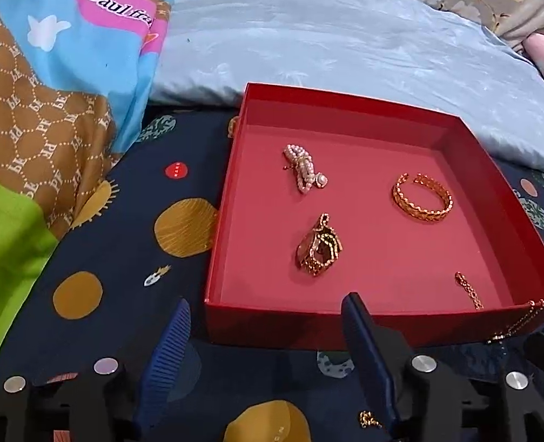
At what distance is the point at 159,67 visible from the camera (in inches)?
13.48

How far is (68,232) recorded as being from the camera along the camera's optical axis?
22.4 cm

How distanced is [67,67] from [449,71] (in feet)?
1.943

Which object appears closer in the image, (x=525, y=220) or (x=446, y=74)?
(x=525, y=220)

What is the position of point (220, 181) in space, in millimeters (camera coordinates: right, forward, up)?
(-43, 273, 33)

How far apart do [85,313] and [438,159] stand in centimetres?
36.6

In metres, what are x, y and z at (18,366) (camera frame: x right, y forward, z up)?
(-0.152, 0.143, -0.089)

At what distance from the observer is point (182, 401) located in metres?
0.153

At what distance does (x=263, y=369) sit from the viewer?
17.1 centimetres

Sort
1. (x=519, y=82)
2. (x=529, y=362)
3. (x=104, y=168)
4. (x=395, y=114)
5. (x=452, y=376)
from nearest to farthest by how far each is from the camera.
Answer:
(x=452, y=376) < (x=529, y=362) < (x=104, y=168) < (x=395, y=114) < (x=519, y=82)

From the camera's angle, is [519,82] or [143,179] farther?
[519,82]

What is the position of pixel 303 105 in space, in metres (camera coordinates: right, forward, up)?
(0.032, 0.321, 0.117)

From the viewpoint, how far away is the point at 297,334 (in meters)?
0.164

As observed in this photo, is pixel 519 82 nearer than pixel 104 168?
No

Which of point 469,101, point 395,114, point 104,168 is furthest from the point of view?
point 469,101

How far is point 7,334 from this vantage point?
0.511ft

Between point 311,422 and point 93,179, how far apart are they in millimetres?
248

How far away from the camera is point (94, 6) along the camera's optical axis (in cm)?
32.9

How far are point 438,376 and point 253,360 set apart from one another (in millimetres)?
124

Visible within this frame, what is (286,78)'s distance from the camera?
0.350m

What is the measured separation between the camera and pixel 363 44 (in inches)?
19.65

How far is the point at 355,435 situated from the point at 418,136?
0.309 m

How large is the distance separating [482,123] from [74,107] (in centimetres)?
47.2
